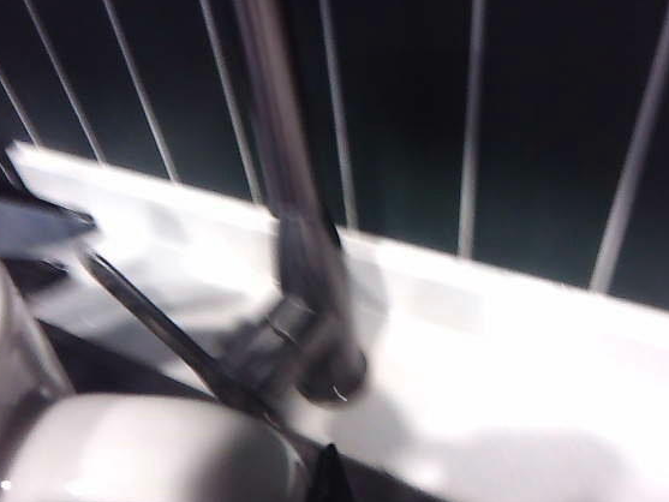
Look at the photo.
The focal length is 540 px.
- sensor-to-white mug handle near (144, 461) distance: 7.5 cm
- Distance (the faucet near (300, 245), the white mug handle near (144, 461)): 20.1 cm
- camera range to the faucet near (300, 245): 27.3 cm
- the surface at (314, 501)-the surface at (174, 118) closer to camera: the surface at (314, 501)
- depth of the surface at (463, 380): 34.7 cm
